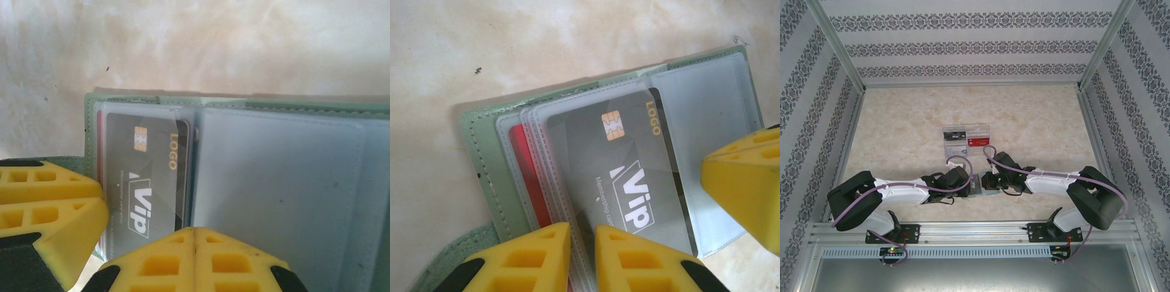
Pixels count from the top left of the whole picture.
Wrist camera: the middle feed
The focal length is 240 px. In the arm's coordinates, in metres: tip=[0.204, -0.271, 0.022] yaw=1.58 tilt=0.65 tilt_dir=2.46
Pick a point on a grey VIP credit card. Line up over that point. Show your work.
Grey VIP credit card: pixel (634, 164)
Going straight down, the gripper lands at: (582, 234)
Error right in the picture ~ 0.023 m
Error up in the picture ~ 0.028 m
Picture right, in the arm's axes = (cos(yaw), sin(yaw)) = (cos(1.58), sin(1.58)) = (-0.009, 1.000)
Picture up, in the arm's axes = (-sin(yaw), cos(yaw)) = (-1.000, -0.009)
Move = error right * picture right + error up * picture up = 0.023 * (-0.009, 1.000) + 0.028 * (-1.000, -0.009) = (-0.028, 0.023) m
Goal = tip + move = (0.204, -0.271) + (-0.028, 0.023) = (0.176, -0.248) m
Distance to move = sqrt((-0.028)**2 + 0.023**2) = 0.036 m
Lined up to begin with (within 0.02 m)? 0.036 >= 0.02, so no
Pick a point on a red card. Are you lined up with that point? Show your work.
Red card: pixel (527, 170)
Going straight down, the gripper lands at: (582, 234)
Error right in the picture ~ -0.021 m
Error up in the picture ~ 0.026 m
Picture right, in the arm's axes = (cos(yaw), sin(yaw)) = (cos(1.58), sin(1.58)) = (-0.009, 1.000)
Picture up, in the arm's axes = (-sin(yaw), cos(yaw)) = (-1.000, -0.009)
Move = error right * picture right + error up * picture up = -0.021 * (-0.009, 1.000) + 0.026 * (-1.000, -0.009) = (-0.026, -0.021) m
Goal = tip + move = (0.204, -0.271) + (-0.026, -0.021) = (0.178, -0.292) m
Distance to move = sqrt((-0.026)**2 + (-0.021)**2) = 0.033 m
Lined up (within 0.02 m)? 0.033 >= 0.02, so no
